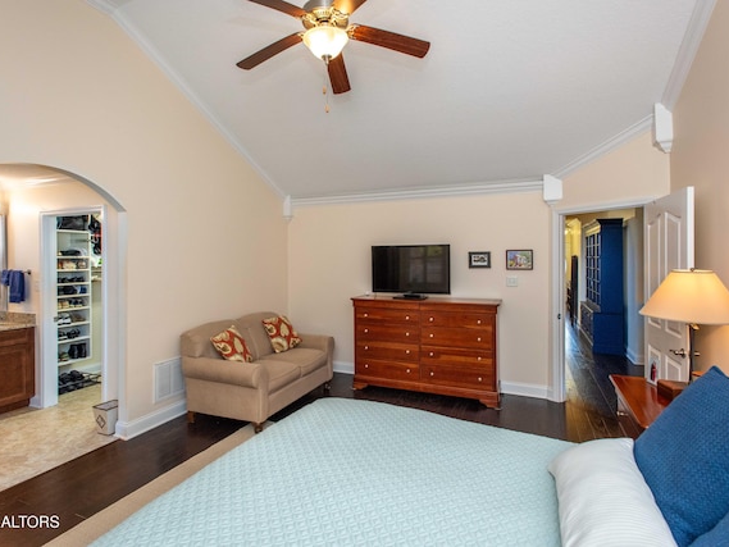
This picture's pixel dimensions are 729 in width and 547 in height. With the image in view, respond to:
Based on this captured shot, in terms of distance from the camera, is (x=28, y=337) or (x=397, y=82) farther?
(x=28, y=337)

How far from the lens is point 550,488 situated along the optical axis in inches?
58.1

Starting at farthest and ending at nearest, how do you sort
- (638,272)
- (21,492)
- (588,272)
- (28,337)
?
(588,272) → (638,272) → (28,337) → (21,492)

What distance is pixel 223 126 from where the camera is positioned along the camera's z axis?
13.9 feet

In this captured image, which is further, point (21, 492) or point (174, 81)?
point (174, 81)

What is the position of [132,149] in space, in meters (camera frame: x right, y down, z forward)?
(-2.01, -1.07, 3.37)

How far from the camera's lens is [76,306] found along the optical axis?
4894 millimetres

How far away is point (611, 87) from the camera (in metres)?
3.07

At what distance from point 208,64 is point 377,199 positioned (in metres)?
2.44

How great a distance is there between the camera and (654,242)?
124 inches

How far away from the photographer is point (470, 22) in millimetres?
2729

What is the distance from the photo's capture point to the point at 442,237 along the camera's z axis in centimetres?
483

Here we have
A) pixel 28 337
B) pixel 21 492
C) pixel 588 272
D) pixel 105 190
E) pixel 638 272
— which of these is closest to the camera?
pixel 21 492

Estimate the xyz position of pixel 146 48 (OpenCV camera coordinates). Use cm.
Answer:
(-191, -197, 341)

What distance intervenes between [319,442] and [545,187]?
3.63 metres

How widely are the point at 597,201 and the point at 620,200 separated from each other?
21 centimetres

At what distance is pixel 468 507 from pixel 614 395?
399cm

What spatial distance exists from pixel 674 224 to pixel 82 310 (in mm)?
6256

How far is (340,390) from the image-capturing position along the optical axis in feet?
15.6

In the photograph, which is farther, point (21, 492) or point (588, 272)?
point (588, 272)

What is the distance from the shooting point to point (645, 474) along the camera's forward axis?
1.35 meters

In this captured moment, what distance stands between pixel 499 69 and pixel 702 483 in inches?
113

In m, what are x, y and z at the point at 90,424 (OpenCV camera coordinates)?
(-2.54, 1.40, 3.59)
